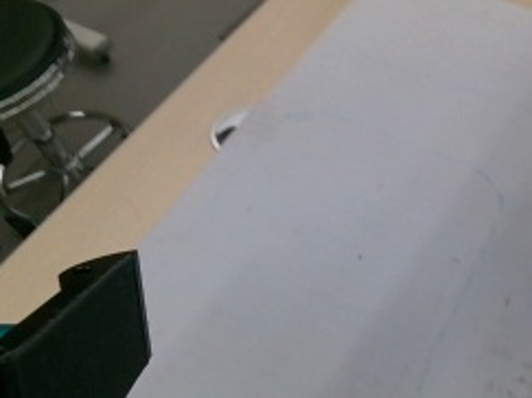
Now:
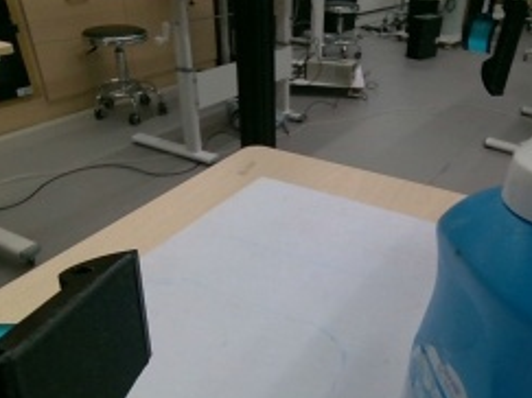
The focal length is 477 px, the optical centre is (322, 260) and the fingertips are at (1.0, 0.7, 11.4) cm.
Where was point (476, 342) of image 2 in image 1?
out of view
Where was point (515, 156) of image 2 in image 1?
out of view
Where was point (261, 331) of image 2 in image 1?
[412, 171]
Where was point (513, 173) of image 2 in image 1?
out of view
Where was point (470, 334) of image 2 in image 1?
out of view
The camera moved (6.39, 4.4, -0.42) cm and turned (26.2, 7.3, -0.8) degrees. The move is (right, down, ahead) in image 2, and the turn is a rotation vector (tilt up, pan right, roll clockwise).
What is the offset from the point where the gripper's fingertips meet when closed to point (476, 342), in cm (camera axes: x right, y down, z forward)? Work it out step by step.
In image 1: out of view, so can't triangulate
Depth by eye ≈ 15.0 cm
Right of the camera = (x - centre x) · depth / focal length = (476 - 322) · 15.0 / 477 = 4.8 cm
Down from the camera = (y - centre y) · depth / focal length = (342 - 260) · 15.0 / 477 = 2.6 cm
Offset = (right, down, depth) - fingertips = (4.8, 2.6, 15.0) - (1.0, 0.7, 11.4) = (3.8, 1.9, 3.6) cm
Is that point where the fingertips would close? no
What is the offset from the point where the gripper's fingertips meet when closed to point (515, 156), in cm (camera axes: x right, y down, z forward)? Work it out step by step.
In image 1: out of view, so can't triangulate
Depth by eye ≈ 13.7 cm
Right of the camera = (x - centre x) · depth / focal length = (515 - 322) · 13.7 / 477 = 5.5 cm
Down from the camera = (y - centre y) · depth / focal length = (156 - 260) · 13.7 / 477 = -3.0 cm
Offset = (right, down, depth) - fingertips = (5.5, -3.0, 13.7) - (1.0, 0.7, 11.4) = (4.5, -3.7, 2.3) cm
Is that point where the fingertips would close? no
